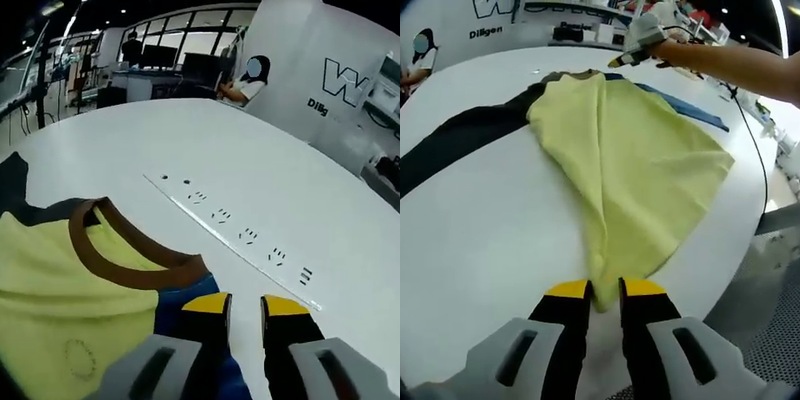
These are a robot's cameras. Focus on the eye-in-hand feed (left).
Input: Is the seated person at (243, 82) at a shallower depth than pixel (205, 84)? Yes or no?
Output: Yes
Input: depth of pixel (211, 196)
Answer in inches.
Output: 9.9 inches
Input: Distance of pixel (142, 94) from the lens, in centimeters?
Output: 172.2 centimeters
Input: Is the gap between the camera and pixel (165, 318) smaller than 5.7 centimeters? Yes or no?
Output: No
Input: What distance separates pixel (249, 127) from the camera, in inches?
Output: 22.1 inches
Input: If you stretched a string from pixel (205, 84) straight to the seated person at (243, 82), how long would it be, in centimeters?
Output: 63.4 centimeters
